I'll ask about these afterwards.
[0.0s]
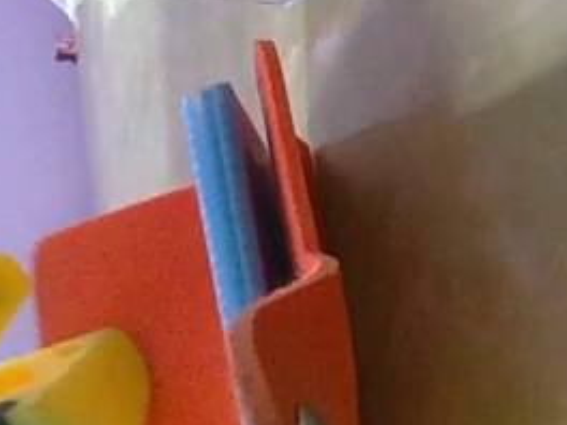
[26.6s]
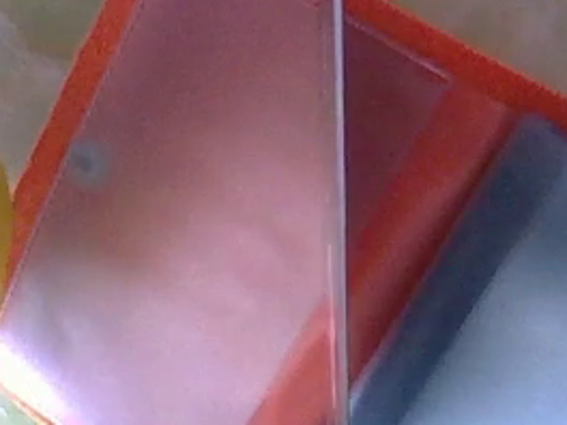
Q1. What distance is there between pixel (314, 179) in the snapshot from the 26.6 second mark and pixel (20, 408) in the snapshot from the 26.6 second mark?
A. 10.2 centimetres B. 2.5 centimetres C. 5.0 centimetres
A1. A.

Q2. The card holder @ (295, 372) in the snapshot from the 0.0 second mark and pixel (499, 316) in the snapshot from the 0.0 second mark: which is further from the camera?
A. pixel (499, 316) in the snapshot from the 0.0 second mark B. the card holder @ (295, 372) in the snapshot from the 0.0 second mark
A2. A.

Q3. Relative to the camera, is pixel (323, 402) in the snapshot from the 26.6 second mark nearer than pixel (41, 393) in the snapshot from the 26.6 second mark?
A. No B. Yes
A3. B.

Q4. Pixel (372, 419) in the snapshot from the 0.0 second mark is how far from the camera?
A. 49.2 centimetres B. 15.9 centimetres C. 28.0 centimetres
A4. B.

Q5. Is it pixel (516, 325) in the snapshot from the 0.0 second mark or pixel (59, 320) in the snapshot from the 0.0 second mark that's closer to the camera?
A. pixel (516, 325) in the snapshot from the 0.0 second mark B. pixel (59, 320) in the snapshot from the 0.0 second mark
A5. A.

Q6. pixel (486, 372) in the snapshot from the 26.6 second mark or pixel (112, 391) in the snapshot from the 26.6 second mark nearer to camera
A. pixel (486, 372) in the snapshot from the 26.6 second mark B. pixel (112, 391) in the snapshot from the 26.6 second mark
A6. A.

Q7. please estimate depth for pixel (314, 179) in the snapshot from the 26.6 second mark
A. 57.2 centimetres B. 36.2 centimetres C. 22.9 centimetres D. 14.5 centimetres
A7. D.

